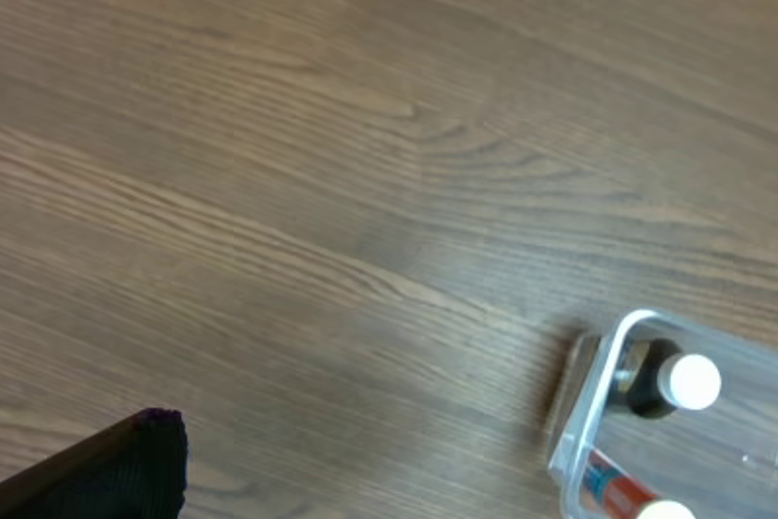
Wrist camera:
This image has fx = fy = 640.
1. Looking down from my wrist, is the container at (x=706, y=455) off to my left? Return a boolean.
False
2. Project the fingertip-to-container vector onto the approach axis: how long is it?
27.1 cm
